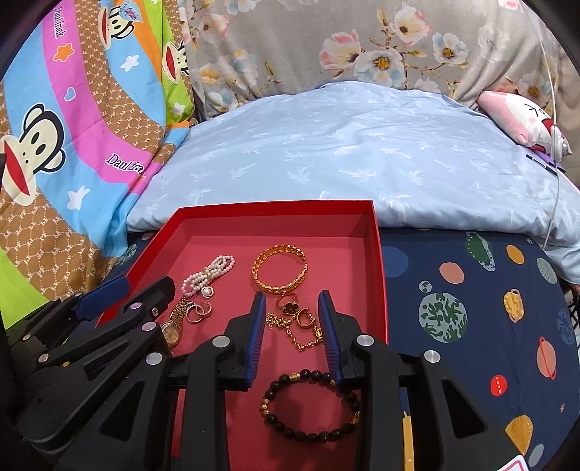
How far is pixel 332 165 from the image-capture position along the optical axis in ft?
1.02

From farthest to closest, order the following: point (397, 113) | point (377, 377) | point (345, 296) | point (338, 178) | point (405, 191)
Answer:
point (397, 113) > point (338, 178) > point (405, 191) > point (345, 296) > point (377, 377)

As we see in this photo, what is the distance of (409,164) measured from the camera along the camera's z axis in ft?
0.95

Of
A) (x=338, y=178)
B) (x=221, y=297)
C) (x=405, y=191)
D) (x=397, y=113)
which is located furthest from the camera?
(x=397, y=113)

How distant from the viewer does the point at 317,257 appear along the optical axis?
0.23 metres

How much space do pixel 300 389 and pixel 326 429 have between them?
0.04m

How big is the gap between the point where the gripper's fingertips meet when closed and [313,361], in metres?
0.06

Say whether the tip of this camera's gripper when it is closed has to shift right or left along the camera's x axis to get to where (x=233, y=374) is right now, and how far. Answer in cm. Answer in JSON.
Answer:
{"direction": "left", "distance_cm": 2.1}

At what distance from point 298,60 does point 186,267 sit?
90.7 cm

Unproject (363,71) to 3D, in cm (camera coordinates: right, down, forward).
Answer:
(29.5, -70.1, 68.1)

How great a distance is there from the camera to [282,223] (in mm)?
248

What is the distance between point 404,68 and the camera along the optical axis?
0.61 meters

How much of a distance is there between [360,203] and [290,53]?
86.3 cm

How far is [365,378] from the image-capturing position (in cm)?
6.3

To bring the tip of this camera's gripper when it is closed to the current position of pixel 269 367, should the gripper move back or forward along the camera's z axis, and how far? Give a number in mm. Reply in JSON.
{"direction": "forward", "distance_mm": 26}

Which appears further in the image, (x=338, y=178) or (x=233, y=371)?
(x=338, y=178)

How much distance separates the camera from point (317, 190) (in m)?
0.26

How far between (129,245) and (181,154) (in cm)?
27.9

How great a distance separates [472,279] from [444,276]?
36mm

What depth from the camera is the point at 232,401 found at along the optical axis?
0.443ft

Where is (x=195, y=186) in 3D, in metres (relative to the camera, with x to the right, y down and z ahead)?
(-0.153, -0.092, 0.328)

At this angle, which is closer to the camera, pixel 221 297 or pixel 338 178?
pixel 221 297

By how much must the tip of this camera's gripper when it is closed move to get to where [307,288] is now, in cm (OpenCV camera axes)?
(1.4, 0.5, 7.7)

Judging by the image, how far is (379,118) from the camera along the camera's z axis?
494 millimetres

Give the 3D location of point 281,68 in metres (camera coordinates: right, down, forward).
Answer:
(-0.040, -0.733, 0.726)

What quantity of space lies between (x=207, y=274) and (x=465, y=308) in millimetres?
258

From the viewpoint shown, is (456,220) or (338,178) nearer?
(456,220)
